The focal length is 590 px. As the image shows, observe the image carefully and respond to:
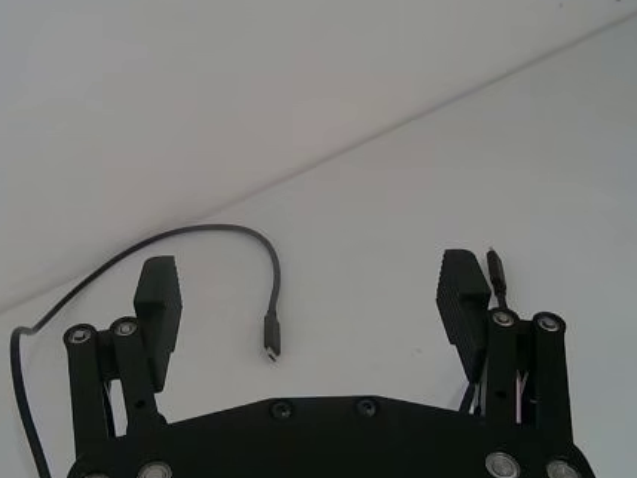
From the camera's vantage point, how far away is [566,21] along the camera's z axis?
28.86 inches

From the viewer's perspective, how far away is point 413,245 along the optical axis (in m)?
0.447

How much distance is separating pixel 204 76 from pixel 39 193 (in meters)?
0.166

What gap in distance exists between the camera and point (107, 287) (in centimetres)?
49.5

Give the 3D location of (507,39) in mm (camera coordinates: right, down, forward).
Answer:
(219, -232, 687)

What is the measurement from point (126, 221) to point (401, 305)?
0.818 ft

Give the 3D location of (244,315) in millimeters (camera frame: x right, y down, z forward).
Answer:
(-54, 56, 426)

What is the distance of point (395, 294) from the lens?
407 millimetres

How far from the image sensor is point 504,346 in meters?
0.147

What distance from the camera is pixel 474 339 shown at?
0.152 meters

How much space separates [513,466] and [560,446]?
0.011 meters

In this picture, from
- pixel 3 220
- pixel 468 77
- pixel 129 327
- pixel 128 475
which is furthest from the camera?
pixel 468 77

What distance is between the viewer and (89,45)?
43.6cm

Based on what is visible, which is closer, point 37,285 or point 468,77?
point 37,285

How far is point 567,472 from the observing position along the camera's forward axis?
0.350ft

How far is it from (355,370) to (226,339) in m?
0.099

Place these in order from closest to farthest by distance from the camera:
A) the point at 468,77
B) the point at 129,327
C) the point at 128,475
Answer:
the point at 128,475 < the point at 129,327 < the point at 468,77

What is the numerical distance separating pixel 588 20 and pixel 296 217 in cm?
50.3

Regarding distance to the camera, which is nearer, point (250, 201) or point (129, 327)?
point (129, 327)

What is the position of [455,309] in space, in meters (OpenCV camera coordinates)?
(0.038, 0.019, 0.163)

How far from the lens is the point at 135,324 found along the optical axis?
15.2 centimetres

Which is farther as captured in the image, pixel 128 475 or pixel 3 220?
pixel 3 220

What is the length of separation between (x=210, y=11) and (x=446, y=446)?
17.70 inches
